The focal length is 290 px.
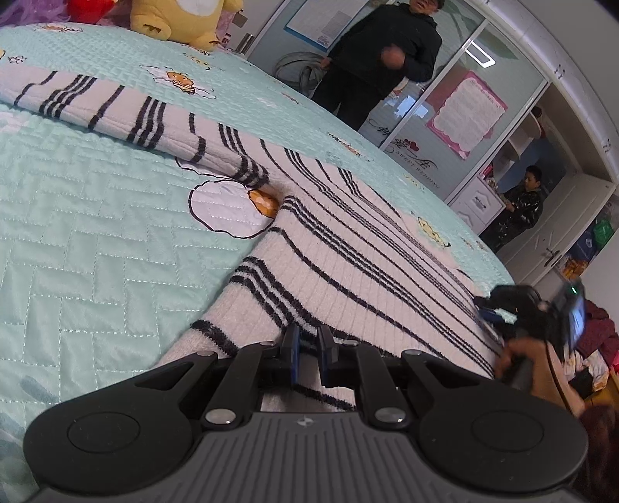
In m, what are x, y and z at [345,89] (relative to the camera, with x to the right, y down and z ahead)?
(0.223, -0.928, 1.338)

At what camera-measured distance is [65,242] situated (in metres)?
0.101

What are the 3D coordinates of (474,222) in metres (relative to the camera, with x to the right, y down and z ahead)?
(1.423, -0.338, 2.086)

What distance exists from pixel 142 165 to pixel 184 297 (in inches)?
4.61

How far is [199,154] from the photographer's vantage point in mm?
211

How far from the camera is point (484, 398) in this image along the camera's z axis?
0.193 ft

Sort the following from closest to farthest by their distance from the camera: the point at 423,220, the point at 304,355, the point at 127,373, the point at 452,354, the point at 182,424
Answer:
1. the point at 182,424
2. the point at 127,373
3. the point at 304,355
4. the point at 452,354
5. the point at 423,220

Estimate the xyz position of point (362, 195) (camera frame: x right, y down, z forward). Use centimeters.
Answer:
(8.1, -9.3, 38.8)

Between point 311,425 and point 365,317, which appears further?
point 365,317

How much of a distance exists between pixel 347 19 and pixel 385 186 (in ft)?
6.325

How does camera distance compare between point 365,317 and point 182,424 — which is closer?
point 182,424

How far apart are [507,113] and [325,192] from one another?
2316 mm

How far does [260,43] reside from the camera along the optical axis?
1803mm

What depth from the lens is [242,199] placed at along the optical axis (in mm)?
220

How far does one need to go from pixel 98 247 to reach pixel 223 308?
7.0 centimetres

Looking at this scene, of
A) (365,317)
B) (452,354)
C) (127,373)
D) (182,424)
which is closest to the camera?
(182,424)

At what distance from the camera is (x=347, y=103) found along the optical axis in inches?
54.08

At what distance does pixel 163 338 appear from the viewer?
106 mm

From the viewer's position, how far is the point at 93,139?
6.26 inches

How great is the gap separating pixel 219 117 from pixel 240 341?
32.3 centimetres

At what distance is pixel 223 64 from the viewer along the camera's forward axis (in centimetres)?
71.9

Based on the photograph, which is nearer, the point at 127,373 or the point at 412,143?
the point at 127,373

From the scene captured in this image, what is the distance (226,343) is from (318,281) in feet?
0.278
